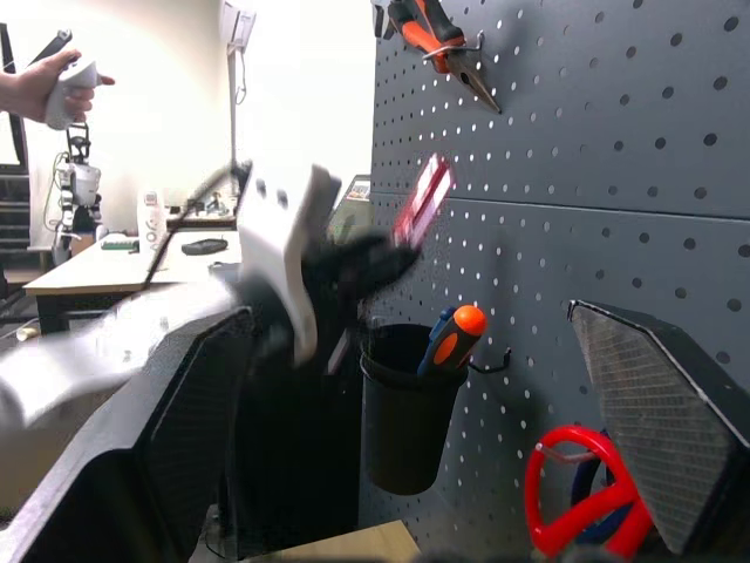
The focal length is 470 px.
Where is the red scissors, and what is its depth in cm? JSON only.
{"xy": [574, 519], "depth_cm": 21.1}
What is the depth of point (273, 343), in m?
0.227
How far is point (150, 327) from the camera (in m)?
0.208
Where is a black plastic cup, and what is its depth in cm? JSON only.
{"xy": [415, 434], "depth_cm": 33.3}
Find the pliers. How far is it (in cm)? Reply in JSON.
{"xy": [441, 41], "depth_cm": 32.8}
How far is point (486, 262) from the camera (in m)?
0.376
